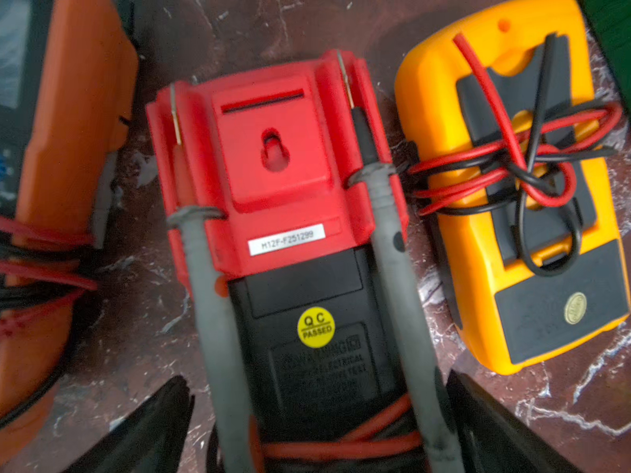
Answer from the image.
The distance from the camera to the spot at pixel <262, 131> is 8 centimetres.
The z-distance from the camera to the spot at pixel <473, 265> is 11 centimetres.
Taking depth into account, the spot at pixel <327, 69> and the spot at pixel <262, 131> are 3 centimetres apart.
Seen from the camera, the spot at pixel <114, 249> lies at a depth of 13 centimetres.
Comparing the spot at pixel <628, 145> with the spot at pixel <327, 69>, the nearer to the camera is the spot at pixel <327, 69>.
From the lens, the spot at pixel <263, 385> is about 8 centimetres away.
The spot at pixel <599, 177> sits 10 centimetres from the camera.
